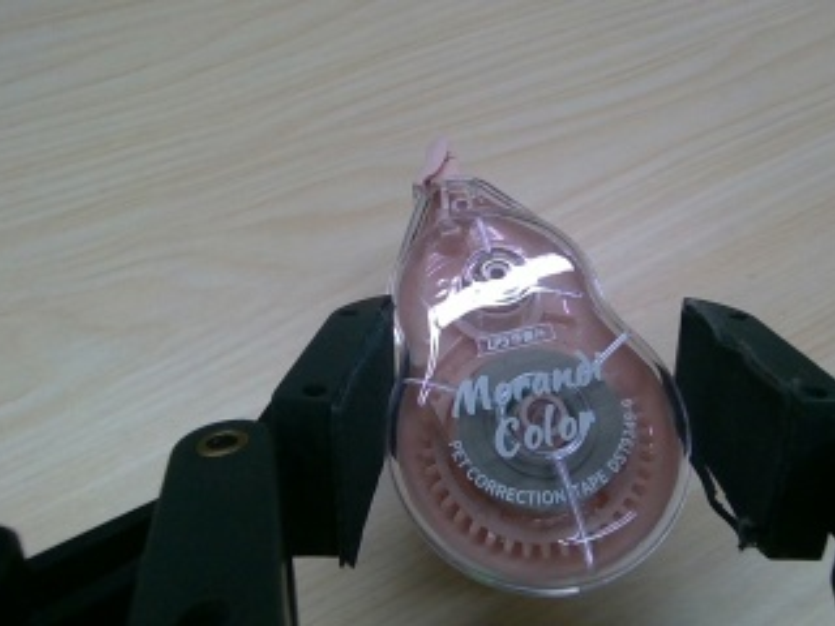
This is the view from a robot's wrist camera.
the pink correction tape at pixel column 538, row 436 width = 4.0 centimeters
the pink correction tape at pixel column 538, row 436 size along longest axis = 5.8 centimeters
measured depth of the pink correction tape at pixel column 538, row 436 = 7.8 centimeters
